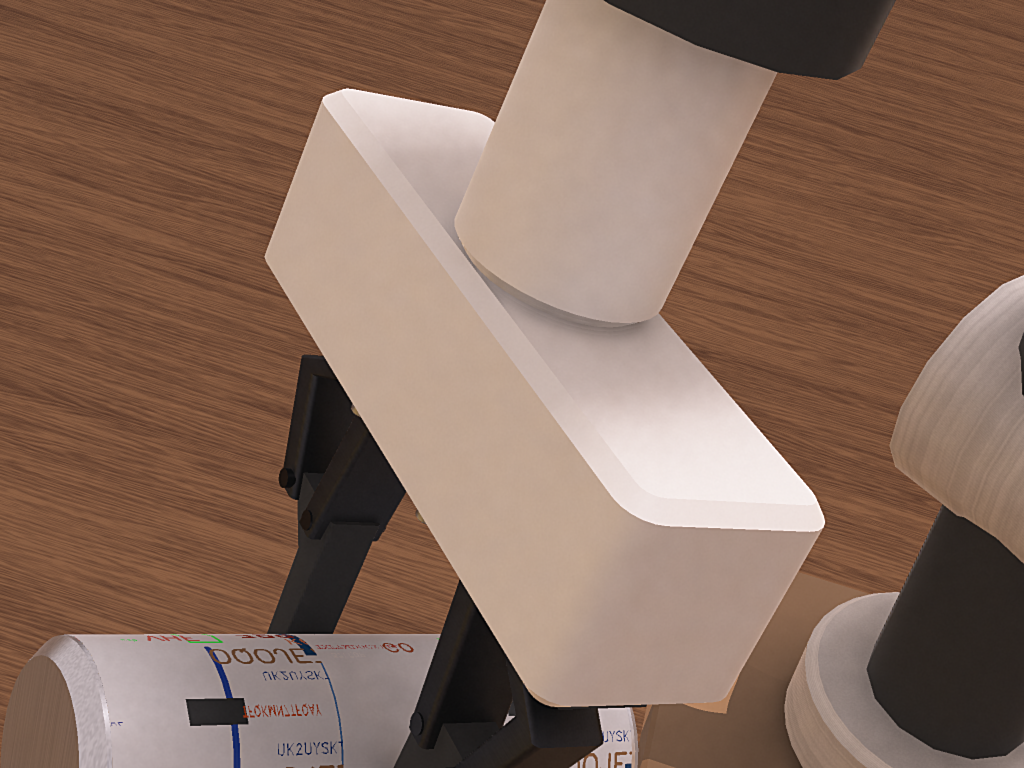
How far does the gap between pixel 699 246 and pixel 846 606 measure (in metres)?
1.423

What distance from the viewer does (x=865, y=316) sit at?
2.108m

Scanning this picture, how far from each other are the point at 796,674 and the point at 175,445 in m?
1.047

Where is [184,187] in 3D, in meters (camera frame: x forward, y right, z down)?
(2.019, -0.358, -0.215)

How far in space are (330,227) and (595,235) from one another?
0.076m

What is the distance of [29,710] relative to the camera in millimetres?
375

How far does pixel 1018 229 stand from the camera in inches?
92.14

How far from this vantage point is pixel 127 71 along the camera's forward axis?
7.156 ft

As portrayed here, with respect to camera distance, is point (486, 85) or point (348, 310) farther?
point (486, 85)

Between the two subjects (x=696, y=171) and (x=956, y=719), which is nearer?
(x=696, y=171)

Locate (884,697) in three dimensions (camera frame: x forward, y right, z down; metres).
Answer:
(0.708, 0.143, 0.120)

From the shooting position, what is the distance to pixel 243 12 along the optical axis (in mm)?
2351

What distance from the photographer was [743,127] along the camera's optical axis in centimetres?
32.2

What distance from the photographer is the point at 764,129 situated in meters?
2.403

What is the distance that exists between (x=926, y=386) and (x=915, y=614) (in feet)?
0.322

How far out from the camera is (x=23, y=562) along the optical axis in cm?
154.2

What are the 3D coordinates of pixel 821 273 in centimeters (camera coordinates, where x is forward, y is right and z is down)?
(215.9, 36.2, -12.9)

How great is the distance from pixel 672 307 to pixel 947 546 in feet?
4.533

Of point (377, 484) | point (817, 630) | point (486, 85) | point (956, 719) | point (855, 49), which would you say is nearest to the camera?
point (855, 49)

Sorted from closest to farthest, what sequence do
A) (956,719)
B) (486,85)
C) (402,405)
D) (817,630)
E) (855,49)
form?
(855,49), (402,405), (956,719), (817,630), (486,85)

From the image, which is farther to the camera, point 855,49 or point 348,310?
point 348,310

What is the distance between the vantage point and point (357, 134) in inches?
14.73
